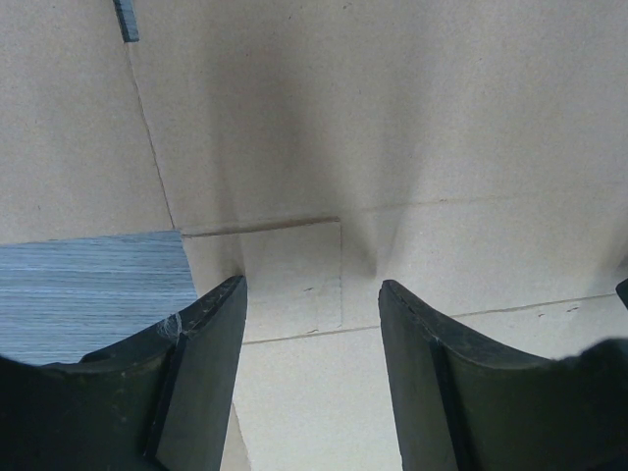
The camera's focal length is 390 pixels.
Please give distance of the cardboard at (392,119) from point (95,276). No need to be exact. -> about 12 centimeters
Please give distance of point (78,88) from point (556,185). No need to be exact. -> about 17 centimeters
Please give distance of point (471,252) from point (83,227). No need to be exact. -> about 15 centimeters
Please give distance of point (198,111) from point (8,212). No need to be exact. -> about 7 centimeters
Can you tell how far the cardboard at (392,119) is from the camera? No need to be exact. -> about 13 centimeters
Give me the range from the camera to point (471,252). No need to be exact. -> about 16 centimeters
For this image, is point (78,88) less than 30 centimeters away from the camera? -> yes
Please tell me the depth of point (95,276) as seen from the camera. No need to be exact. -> about 14 centimeters
